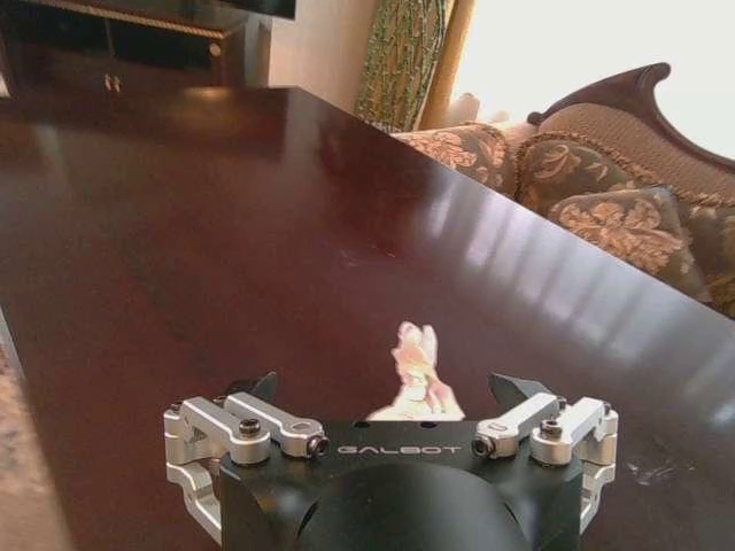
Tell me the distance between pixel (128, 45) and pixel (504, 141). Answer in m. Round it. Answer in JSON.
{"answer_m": 1.7}
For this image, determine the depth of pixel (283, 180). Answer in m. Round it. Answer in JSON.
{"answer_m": 0.5}
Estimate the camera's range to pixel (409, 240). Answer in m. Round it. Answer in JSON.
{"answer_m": 0.4}
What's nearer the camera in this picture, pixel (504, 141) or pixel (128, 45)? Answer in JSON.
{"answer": "pixel (504, 141)"}
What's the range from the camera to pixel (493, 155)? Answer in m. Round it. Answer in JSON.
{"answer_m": 1.4}
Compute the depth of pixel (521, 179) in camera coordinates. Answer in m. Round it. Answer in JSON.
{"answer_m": 1.4}
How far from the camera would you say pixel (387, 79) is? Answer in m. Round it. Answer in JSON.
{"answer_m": 2.7}
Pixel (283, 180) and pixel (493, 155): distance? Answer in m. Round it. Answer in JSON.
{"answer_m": 1.1}
